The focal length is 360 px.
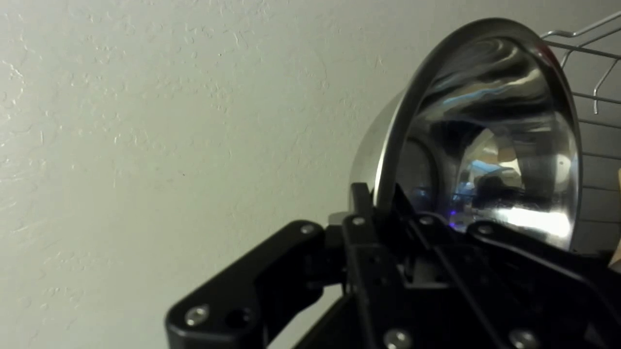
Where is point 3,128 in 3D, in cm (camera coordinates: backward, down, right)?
(-38.4, -5.1, -33.3)

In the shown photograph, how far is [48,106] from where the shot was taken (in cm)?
39.7

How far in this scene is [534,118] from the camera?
0.217 metres

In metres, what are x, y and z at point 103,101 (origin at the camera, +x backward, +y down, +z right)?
(-0.414, -0.086, -0.243)

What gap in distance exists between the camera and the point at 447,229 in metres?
0.125

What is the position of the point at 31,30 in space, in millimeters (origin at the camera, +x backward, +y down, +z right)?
(-398, -162, -314)

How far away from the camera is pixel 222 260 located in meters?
0.442

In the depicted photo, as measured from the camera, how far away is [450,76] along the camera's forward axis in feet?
0.629

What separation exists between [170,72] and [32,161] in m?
0.179

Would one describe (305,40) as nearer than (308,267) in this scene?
No

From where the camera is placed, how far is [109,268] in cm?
40.2

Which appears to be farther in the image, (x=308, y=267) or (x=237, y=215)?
(x=237, y=215)

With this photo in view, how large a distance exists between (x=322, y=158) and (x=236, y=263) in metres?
0.389

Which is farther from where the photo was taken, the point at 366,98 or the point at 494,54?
the point at 366,98

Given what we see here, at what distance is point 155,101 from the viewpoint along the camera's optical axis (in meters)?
0.431

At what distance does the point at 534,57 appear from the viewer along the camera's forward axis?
188mm

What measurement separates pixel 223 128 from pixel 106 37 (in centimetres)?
16.8

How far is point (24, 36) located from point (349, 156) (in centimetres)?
40.7

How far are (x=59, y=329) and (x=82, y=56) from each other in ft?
1.000

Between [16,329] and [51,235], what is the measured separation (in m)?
0.100

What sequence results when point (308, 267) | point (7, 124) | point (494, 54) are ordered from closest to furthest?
point (308, 267) < point (494, 54) < point (7, 124)

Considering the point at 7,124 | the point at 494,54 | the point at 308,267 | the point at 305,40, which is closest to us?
the point at 308,267

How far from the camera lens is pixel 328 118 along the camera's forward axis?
494 millimetres
